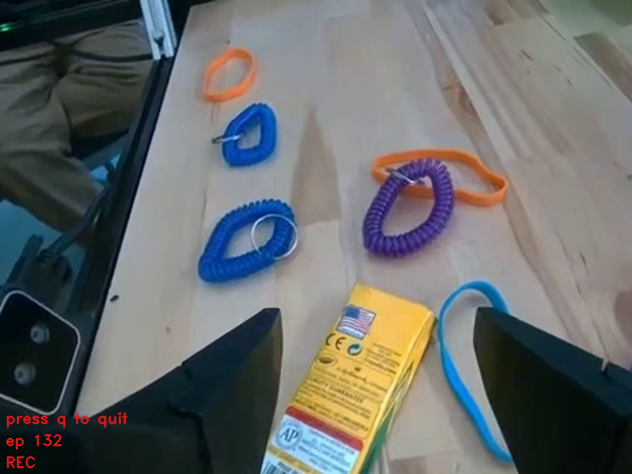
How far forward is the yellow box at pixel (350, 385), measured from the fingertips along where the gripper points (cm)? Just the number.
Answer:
5
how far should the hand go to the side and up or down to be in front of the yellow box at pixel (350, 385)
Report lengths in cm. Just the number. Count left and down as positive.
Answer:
(1, 5)
